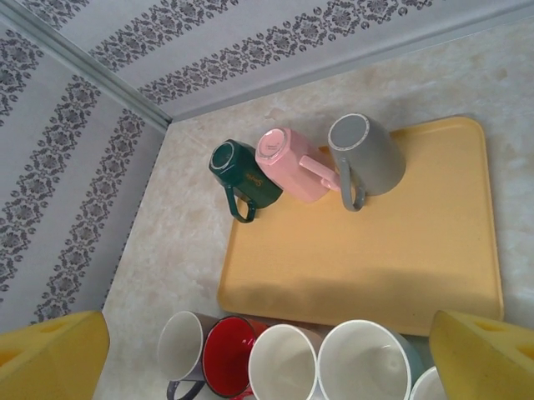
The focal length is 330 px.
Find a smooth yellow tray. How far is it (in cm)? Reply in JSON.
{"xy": [400, 242], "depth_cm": 40.3}
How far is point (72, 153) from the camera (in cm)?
75.0
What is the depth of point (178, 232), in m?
0.674
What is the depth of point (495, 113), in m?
0.401
